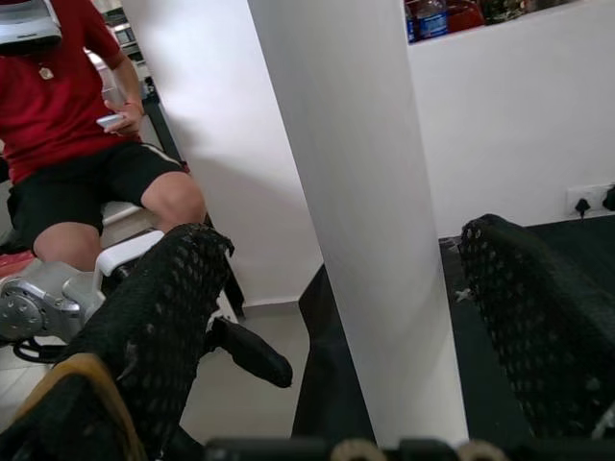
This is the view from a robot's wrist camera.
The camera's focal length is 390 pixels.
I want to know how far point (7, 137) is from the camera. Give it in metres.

0.950 m.

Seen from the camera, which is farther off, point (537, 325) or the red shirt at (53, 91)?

The red shirt at (53, 91).

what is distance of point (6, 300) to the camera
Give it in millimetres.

347 mm.

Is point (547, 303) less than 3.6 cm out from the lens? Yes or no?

No.

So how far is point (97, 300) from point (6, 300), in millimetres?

133 mm.

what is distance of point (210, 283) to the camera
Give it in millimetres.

88 mm.

